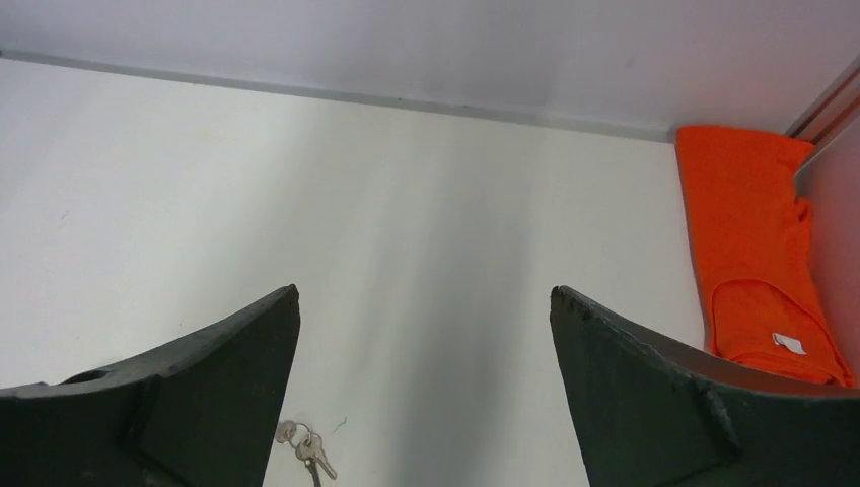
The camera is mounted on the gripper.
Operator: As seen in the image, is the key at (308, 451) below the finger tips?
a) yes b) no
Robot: a
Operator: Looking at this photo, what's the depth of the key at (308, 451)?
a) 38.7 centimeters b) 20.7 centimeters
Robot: a
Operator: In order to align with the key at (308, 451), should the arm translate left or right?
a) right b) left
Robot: b
